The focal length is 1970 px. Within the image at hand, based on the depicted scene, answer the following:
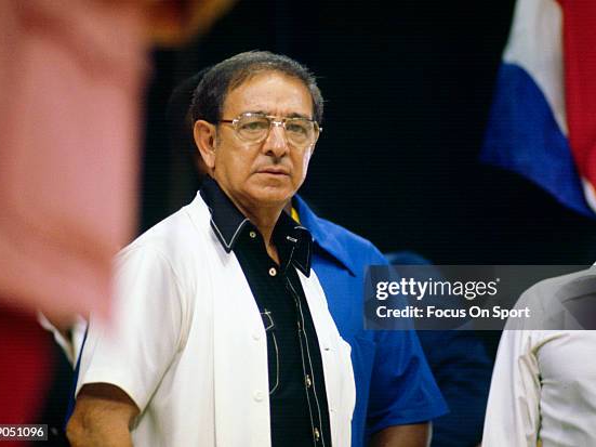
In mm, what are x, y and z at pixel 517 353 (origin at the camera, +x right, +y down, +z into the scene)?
(566, 335, 5084)

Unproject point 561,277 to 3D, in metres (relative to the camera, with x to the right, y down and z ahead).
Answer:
(0.69, 0.14, 5.19)

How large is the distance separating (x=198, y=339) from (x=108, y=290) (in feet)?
0.91

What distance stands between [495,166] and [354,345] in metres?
0.69

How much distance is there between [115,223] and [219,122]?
419 mm

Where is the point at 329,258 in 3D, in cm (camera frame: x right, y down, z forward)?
(8, 9, 512)

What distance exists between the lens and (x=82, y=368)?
463 centimetres

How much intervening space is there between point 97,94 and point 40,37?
8.0 inches

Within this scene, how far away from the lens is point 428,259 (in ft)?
17.1

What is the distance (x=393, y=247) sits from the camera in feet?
17.2

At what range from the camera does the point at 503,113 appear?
534 centimetres

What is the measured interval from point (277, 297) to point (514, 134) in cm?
92

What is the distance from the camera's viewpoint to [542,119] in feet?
17.7

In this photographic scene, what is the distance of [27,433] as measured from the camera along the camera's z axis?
195 inches

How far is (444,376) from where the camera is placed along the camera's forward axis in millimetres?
5159

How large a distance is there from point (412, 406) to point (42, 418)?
94 centimetres

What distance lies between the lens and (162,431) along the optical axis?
4548 mm

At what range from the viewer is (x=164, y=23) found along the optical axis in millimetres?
5146
